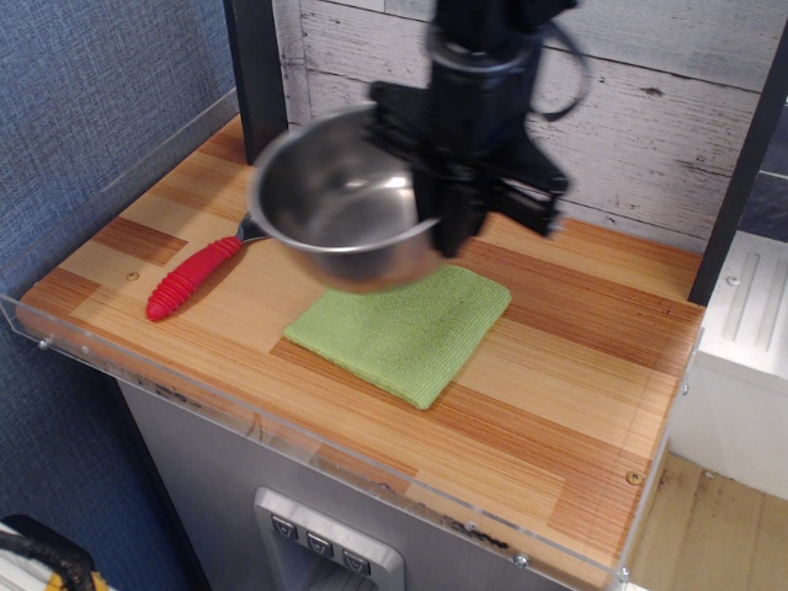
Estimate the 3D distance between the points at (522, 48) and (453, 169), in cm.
6.6
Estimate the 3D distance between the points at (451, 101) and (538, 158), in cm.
4.5
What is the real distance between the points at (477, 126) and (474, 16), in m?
0.05
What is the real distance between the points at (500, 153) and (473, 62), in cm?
4.9
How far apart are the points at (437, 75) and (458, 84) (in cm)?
1.0
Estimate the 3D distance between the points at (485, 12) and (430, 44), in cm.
2.7
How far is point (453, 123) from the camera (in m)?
0.31
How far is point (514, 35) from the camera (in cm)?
28.0
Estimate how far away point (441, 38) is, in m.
0.28
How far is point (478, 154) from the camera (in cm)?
31.3
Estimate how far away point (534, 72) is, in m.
0.32
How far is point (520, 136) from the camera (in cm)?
32.2
